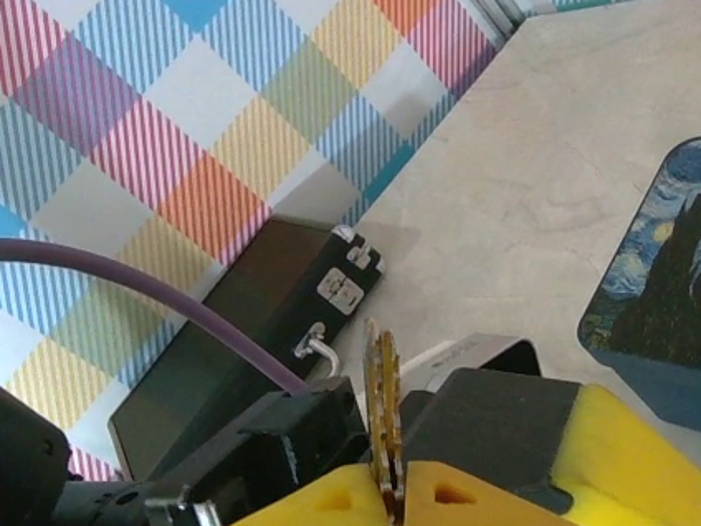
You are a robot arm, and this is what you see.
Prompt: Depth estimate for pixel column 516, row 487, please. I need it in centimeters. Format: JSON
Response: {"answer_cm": 10.2}

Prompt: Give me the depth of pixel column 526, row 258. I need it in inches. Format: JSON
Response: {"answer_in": 18.9}

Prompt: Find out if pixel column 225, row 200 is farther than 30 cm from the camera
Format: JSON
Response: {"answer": true}

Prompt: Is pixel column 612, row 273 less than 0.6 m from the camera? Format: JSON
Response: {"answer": true}

